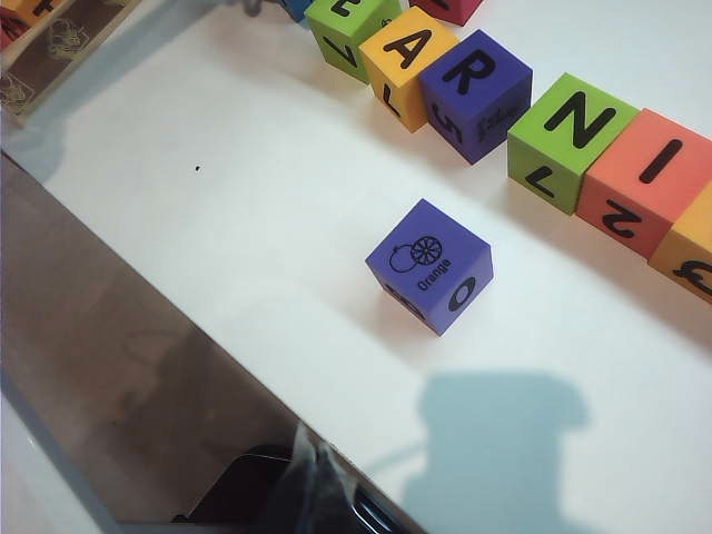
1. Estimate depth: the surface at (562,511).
Looks like 27.2 centimeters.
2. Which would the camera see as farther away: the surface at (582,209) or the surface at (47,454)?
The surface at (47,454), by depth.
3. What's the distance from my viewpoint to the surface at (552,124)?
Close to 29.6 centimeters.
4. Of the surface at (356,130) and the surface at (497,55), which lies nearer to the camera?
The surface at (497,55).
